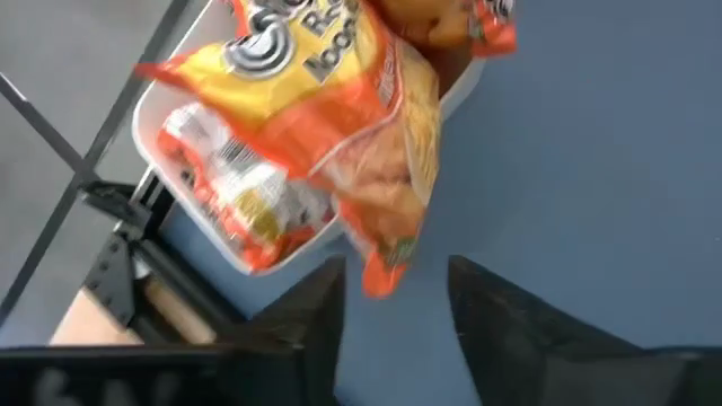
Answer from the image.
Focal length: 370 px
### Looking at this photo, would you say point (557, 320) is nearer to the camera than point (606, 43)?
yes

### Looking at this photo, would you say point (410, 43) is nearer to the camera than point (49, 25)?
yes

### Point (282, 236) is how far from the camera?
20.6 cm

